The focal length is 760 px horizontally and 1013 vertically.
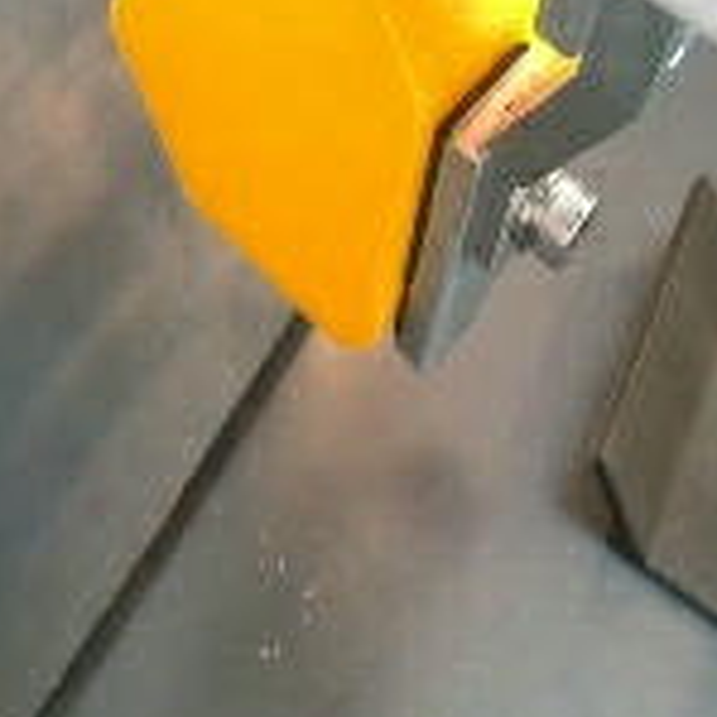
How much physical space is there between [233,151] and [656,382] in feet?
0.676

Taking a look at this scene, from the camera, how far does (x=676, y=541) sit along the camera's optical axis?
0.288m

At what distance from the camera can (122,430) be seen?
263 mm

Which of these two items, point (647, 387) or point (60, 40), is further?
point (647, 387)

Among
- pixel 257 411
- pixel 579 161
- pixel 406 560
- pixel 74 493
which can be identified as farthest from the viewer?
pixel 579 161

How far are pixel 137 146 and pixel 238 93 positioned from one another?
161 millimetres

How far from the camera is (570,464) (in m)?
0.307

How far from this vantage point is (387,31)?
0.106 metres

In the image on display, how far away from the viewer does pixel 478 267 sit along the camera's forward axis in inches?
4.91

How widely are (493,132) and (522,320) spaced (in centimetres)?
23.2

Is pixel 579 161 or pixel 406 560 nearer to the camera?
pixel 406 560

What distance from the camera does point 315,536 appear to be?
0.285 meters

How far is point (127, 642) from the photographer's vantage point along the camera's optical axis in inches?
10.26

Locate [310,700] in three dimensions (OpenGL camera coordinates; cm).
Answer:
(-1.7, -8.7, -25.9)

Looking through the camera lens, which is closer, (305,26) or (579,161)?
(305,26)

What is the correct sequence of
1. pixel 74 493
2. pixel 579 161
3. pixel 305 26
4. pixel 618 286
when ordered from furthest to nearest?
1. pixel 579 161
2. pixel 618 286
3. pixel 74 493
4. pixel 305 26

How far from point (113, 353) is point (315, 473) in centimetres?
8.6

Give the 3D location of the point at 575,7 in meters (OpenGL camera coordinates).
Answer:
(0.027, 0.033, -0.098)

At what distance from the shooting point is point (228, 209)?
144mm

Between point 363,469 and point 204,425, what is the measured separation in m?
0.063

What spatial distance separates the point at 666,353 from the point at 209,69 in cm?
22.3

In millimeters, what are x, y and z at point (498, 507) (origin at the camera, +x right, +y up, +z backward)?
(52, -42, -297)

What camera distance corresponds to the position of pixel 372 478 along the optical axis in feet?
0.975
